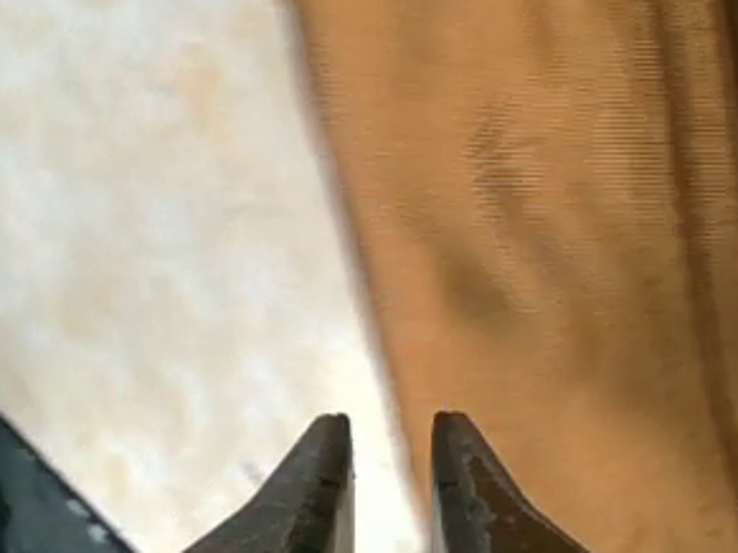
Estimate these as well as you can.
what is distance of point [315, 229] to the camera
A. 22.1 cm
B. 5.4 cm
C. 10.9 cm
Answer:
A
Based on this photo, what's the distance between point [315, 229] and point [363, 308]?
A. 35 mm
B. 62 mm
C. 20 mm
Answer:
C
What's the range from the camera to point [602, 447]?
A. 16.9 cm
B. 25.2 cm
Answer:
A
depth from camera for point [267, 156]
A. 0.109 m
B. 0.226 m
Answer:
B
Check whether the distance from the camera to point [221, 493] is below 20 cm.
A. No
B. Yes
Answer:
A
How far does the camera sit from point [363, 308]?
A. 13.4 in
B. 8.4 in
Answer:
B
